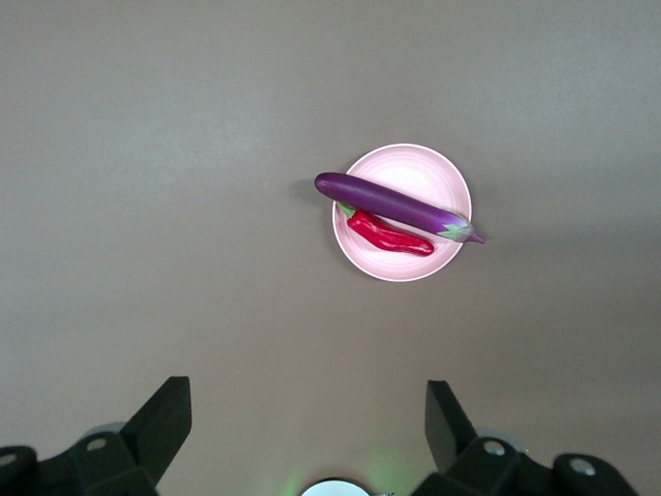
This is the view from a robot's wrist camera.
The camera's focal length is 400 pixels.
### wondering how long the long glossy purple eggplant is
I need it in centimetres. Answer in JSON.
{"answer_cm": 24.6}

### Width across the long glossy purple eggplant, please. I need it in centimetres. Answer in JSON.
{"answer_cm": 3.6}

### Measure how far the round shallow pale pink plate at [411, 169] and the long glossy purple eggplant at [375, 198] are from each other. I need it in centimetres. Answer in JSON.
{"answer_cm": 9.1}

